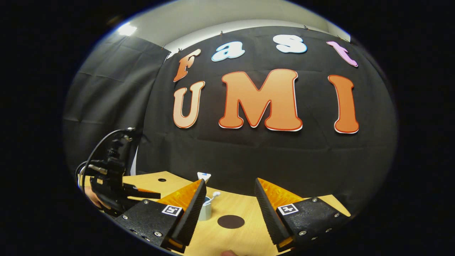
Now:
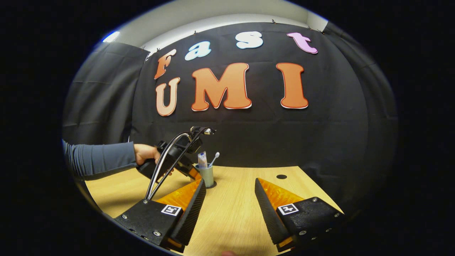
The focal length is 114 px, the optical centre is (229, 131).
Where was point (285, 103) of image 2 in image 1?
[338, 126]
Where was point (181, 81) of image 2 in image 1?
[206, 86]
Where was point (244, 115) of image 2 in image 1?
[289, 139]
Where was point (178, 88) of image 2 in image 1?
[202, 95]
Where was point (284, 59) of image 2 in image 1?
[334, 70]
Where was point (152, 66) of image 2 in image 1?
[172, 67]
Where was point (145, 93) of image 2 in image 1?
[161, 97]
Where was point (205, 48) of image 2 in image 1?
[237, 49]
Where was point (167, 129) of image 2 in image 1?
[184, 146]
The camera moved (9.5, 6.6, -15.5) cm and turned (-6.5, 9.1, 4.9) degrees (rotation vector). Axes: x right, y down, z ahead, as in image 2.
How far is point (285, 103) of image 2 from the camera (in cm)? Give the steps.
Same point in image 1: (338, 126)
Lens distortion: too large to triangulate
Estimated depth ≈ 49.4 cm
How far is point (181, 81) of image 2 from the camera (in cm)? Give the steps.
Same point in image 1: (206, 86)
Lens distortion: too large to triangulate
Estimated depth ≈ 66.6 cm
